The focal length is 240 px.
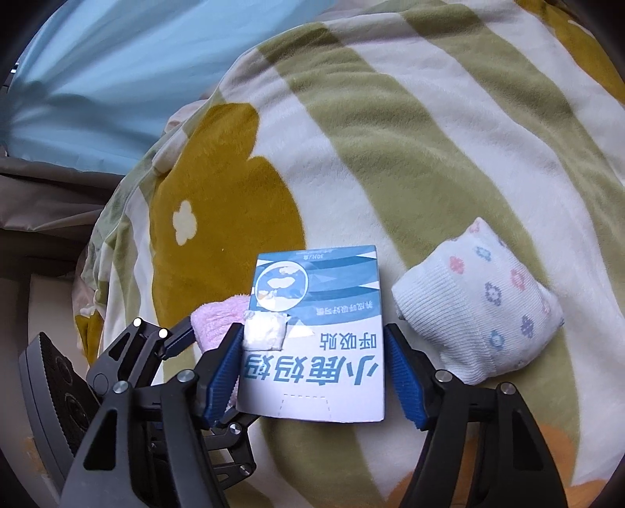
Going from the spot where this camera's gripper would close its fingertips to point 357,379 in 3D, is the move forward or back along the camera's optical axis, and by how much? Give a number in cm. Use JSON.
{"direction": "back", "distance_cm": 3.6}

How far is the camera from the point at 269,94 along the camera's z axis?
7.22 inches

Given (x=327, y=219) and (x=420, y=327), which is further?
(x=327, y=219)

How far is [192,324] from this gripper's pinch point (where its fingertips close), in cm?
8.3

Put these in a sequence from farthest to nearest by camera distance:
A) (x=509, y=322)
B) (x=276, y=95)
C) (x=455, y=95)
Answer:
(x=276, y=95) → (x=455, y=95) → (x=509, y=322)

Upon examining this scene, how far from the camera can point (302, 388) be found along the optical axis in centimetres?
9.6

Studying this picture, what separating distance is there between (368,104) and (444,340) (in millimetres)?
154

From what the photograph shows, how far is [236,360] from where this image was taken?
0.101 metres

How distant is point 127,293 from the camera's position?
32.0 centimetres

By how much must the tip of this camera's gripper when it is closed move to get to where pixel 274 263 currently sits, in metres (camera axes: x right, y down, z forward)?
(-0.023, -0.039, 0.006)

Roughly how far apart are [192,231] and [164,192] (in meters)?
0.103

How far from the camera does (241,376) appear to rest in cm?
10.4

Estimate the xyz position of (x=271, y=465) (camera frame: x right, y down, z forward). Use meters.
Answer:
(-0.032, 0.154, 0.137)

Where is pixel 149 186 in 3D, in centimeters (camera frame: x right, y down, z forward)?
(-25.5, -12.6, 29.7)

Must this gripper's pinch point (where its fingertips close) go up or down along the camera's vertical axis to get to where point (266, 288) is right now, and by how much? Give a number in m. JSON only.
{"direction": "up", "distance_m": 0.025}

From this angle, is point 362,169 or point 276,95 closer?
point 362,169

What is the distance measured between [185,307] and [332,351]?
0.181m

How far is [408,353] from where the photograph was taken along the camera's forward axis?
0.293ft

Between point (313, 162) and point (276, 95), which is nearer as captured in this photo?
point (313, 162)

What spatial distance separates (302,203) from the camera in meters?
0.156

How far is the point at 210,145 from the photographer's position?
207 millimetres

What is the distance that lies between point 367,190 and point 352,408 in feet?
0.380

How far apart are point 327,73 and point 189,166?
0.170 metres

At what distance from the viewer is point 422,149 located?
119mm

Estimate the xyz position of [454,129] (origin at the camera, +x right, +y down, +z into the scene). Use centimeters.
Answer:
(9.0, -8.8, 11.5)

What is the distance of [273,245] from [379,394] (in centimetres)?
11.9

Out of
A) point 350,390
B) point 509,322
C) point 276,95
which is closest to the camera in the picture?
point 509,322
